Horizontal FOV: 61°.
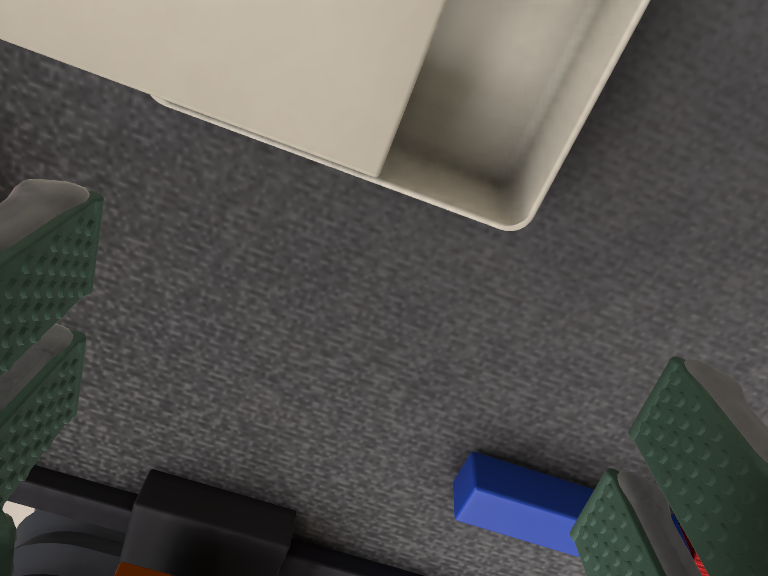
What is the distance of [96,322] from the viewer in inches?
14.22

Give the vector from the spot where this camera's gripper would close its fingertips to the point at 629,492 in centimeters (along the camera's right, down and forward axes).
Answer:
(5.5, 2.3, 0.1)

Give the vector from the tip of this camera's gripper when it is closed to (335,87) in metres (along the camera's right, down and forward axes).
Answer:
(-0.014, -0.091, 0.099)

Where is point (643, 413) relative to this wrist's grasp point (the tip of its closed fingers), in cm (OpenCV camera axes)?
(5.7, 0.6, 0.0)

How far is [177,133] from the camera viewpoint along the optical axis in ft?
1.00

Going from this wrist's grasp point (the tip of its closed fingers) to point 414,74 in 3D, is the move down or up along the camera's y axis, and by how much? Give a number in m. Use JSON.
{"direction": "up", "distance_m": 0.095}

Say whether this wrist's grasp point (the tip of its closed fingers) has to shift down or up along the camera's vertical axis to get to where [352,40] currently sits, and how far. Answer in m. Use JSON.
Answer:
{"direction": "up", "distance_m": 0.105}

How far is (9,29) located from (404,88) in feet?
0.46

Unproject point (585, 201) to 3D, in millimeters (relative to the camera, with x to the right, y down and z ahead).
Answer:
(96, -41, 312)

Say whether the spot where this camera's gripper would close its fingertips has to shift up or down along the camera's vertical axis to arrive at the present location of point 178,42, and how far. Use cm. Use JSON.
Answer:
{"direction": "up", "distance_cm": 10.5}

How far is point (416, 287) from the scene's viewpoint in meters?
0.34

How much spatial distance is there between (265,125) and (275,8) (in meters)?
0.04

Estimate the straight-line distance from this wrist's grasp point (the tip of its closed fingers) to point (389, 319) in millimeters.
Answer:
216

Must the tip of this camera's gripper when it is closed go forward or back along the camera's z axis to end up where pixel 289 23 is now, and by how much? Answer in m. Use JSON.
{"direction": "forward", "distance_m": 0.088}

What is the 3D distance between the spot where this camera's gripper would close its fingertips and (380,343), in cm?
22.5

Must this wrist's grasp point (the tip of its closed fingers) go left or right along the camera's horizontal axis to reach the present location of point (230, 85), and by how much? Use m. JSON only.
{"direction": "left", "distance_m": 0.052}

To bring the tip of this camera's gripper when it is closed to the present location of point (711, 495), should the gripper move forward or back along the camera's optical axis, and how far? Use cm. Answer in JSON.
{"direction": "back", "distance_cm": 2.5}

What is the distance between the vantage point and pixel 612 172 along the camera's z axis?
0.30 meters

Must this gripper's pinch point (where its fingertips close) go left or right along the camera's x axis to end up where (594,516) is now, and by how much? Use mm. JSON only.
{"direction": "right", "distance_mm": 49}
